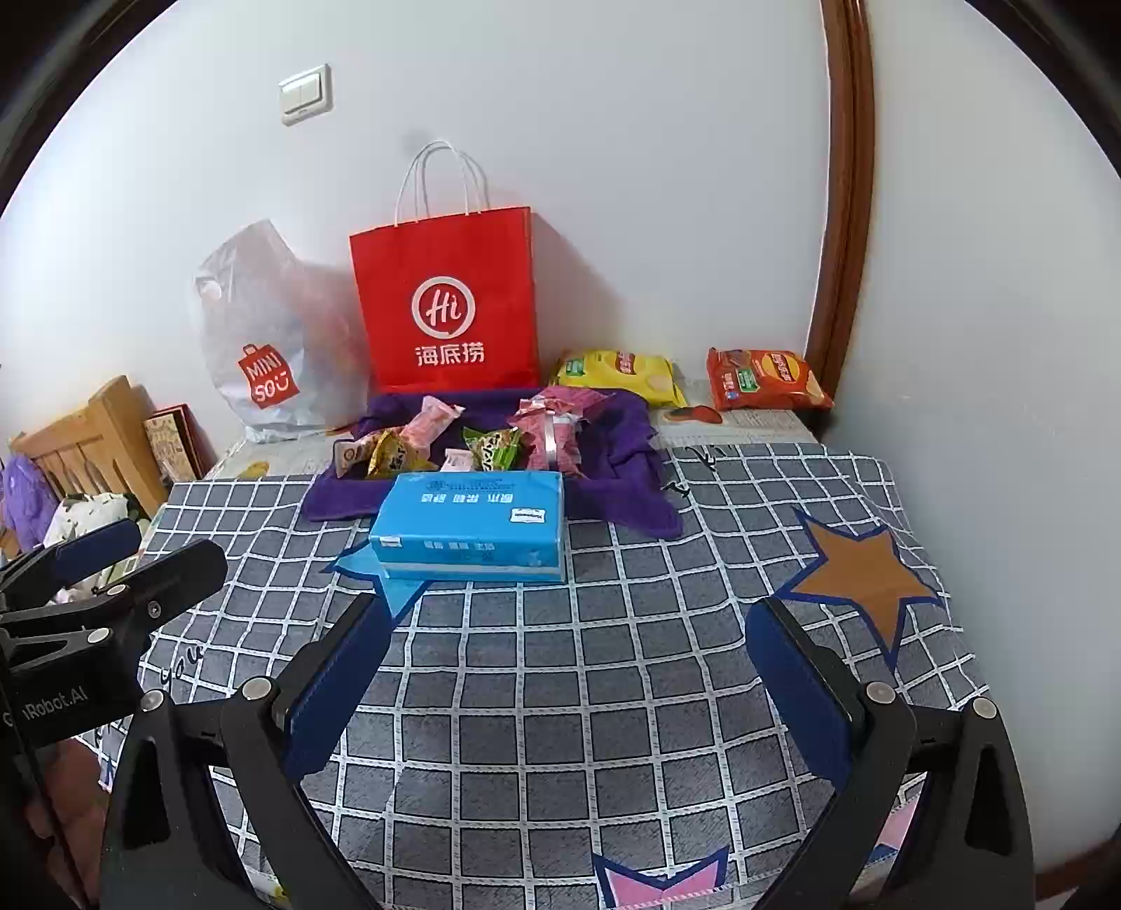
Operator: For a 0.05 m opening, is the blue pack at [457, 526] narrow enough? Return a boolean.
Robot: False
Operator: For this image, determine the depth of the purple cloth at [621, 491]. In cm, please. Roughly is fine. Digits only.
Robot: 40
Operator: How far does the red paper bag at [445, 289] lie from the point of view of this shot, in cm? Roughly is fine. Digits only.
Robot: 49
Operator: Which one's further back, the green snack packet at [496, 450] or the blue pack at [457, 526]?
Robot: green snack packet
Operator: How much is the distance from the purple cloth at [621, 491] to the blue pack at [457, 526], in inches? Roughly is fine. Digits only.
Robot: 6
